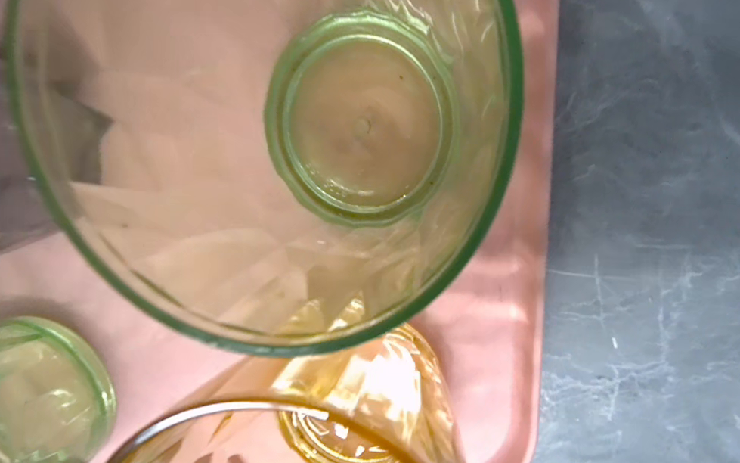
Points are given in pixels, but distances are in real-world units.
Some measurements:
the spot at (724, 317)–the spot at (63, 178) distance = 8 inches.
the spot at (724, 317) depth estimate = 6 inches.
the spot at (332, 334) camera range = 4 inches.
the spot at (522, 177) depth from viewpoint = 7 inches.
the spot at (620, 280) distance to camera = 7 inches.
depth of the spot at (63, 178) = 4 inches.
